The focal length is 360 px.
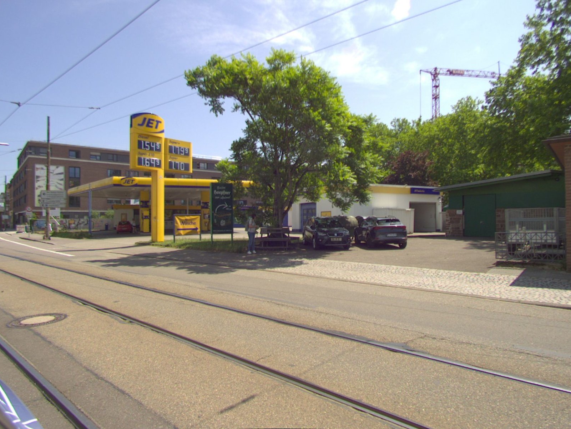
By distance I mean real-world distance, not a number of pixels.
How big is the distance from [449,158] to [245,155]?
34.4m

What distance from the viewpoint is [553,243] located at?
31.7 ft

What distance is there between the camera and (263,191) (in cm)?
2131

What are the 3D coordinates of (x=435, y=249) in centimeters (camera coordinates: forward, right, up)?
(1600, 675, -152)

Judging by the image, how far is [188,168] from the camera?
2406 cm

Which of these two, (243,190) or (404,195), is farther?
(404,195)

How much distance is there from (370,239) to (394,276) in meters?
7.07

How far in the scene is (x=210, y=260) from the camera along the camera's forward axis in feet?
45.7

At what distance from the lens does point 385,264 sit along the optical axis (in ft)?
38.9

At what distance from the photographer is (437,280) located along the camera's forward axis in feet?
29.8

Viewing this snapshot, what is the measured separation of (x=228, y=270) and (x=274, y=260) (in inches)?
108

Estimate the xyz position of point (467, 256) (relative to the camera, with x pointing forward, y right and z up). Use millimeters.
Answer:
(13118, 6670, -1480)

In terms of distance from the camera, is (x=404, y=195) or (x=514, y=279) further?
(x=404, y=195)

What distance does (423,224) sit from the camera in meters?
39.0

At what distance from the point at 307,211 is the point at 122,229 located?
21582 mm

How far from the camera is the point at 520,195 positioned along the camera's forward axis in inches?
854

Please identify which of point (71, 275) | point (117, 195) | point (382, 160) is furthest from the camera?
point (117, 195)

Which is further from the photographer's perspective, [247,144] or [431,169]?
[431,169]

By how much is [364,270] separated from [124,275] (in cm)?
715

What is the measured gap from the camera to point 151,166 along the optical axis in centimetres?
2222

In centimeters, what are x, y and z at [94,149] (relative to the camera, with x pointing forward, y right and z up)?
(7764, -4172, 1373)

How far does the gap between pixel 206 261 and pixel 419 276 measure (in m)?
8.00

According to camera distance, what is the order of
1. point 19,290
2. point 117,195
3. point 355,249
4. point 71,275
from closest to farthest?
point 19,290 < point 71,275 < point 355,249 < point 117,195
